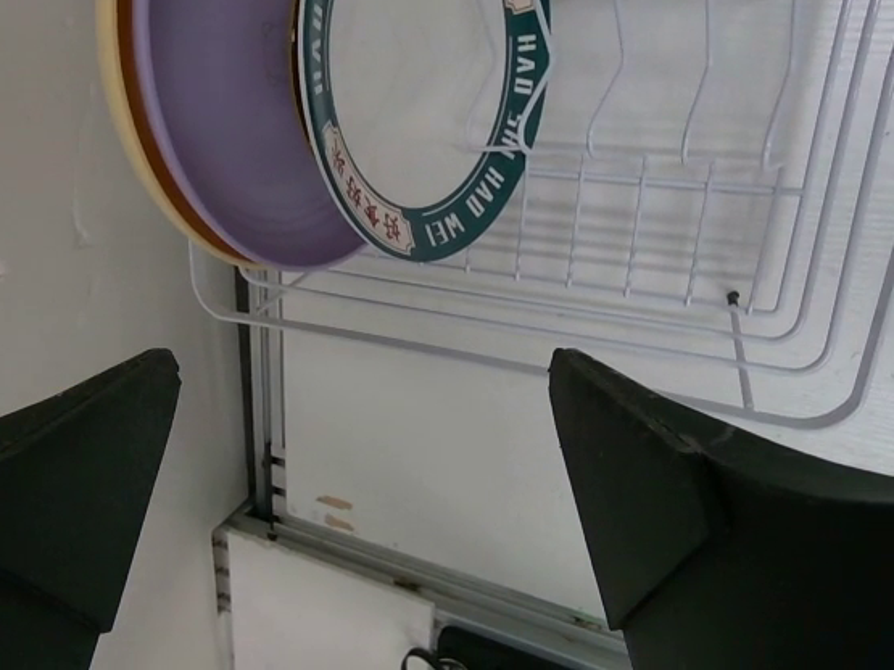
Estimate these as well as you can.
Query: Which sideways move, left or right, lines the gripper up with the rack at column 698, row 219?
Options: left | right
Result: right
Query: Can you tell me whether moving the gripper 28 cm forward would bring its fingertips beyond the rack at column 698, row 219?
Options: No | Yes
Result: Yes
